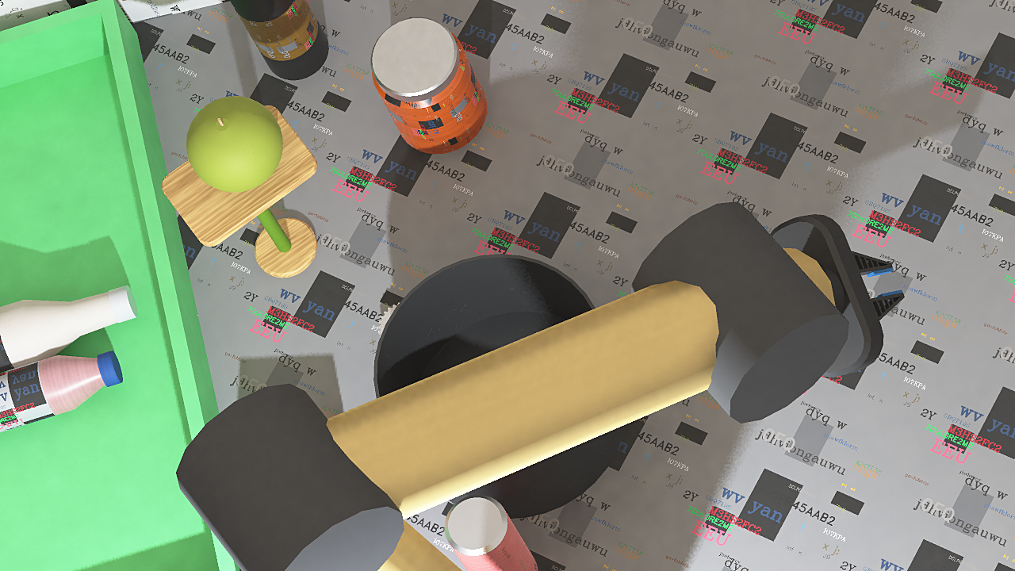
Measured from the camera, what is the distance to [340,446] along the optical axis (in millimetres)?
2296

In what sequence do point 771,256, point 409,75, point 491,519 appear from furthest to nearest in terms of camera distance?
point 409,75
point 491,519
point 771,256

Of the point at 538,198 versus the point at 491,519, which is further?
the point at 538,198

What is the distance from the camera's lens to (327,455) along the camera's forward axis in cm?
228.1

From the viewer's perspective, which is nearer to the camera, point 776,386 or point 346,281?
point 776,386

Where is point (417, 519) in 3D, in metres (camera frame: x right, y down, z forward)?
(-0.077, 0.201, 3.022)

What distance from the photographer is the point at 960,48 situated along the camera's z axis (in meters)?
3.094

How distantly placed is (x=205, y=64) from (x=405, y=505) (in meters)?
1.017

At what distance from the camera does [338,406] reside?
3080mm

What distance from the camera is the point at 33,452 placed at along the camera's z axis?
312.0 centimetres

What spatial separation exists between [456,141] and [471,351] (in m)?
0.199

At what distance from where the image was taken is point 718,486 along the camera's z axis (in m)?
2.977

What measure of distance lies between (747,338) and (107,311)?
897 millimetres

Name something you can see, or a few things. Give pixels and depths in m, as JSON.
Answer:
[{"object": "can", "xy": [486, 537], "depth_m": 2.856}]

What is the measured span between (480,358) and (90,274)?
891 millimetres

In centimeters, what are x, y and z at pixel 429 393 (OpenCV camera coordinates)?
(-5.2, 7.2, 233.1)

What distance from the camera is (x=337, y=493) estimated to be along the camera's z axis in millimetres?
2260

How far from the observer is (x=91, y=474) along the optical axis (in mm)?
3100
